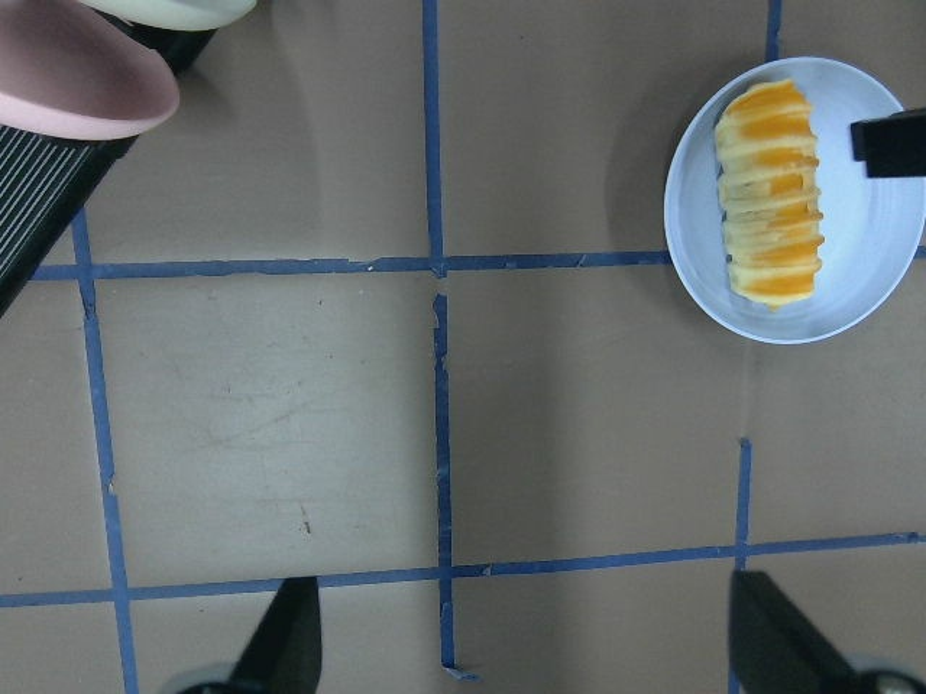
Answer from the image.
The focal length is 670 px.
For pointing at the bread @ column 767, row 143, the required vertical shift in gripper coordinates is up.
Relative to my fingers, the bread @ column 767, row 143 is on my right.
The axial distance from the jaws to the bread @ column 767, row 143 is 30.1 cm.
